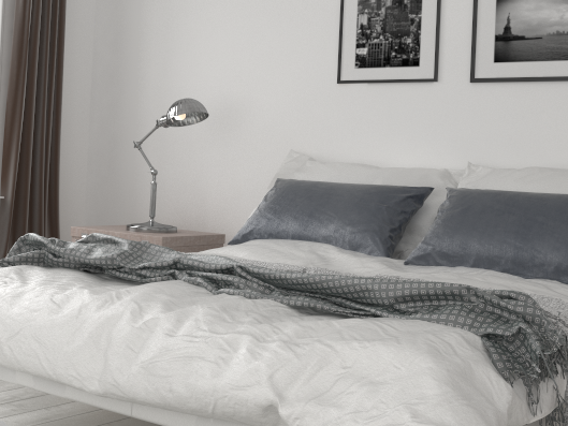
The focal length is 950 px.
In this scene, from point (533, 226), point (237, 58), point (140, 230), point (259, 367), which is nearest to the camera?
point (259, 367)

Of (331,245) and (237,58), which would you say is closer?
(331,245)

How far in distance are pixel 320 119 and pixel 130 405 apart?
102 inches

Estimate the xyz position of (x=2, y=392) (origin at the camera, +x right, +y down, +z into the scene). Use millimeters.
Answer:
(-1086, 694, 3652)

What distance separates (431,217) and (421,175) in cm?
25

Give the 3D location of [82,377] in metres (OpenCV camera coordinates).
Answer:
(-0.56, 0.46, 2.64)

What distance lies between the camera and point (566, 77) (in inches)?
168

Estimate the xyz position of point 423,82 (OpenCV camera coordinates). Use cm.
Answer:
(67, -63, 464)

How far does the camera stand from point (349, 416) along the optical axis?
2.15m

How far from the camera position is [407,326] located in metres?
2.47

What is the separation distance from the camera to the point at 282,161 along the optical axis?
5.11m

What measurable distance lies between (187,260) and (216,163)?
90.0 inches

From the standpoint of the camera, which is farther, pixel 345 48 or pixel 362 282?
pixel 345 48

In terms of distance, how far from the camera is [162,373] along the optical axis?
2473 mm

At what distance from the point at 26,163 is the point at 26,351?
277 cm

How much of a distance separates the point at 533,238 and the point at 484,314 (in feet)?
4.19

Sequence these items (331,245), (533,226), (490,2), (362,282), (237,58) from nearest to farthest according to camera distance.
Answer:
1. (362,282)
2. (533,226)
3. (331,245)
4. (490,2)
5. (237,58)

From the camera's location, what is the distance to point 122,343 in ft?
8.56

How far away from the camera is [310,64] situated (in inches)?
197

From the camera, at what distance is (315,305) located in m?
2.75

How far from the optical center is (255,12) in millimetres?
5193

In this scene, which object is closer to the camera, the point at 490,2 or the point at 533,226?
the point at 533,226

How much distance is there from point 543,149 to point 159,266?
2011 mm
